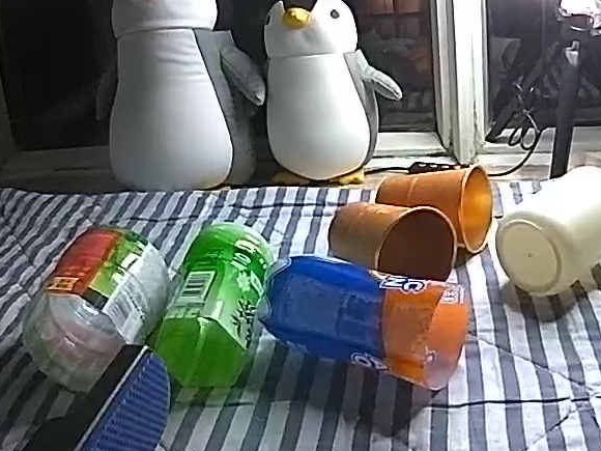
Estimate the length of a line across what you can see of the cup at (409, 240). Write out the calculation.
Actual span ≈ 10.3 cm
Opposite edges: (328, 235), (457, 244)
Span in pixels = √((457 − 328)² + (244 − 235)²) = 129 px
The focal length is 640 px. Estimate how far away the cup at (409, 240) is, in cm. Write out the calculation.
Depth = focal length × actual span / span in pixels = 640 × 10.3 / 129 = 51.1 cm
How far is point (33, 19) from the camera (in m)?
0.825
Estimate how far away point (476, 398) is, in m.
0.378
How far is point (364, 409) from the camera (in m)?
0.376
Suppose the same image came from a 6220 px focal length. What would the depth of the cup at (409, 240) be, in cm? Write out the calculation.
Depth = focal length × actual span / span in pixels = 6220 × 10.3 / 129 = 496.6 cm
